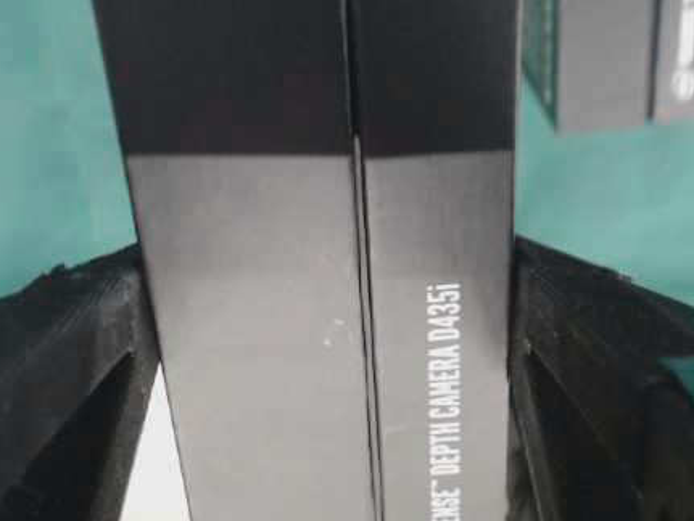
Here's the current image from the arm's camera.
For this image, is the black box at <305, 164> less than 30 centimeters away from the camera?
Yes
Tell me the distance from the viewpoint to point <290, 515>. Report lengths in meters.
Approx. 0.170 meters
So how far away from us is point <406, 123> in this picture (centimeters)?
Approx. 13.5 centimeters
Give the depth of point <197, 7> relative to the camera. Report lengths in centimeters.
Approx. 12.6 centimeters
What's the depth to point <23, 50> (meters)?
Approx. 0.426 meters
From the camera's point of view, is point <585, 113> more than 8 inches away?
Yes
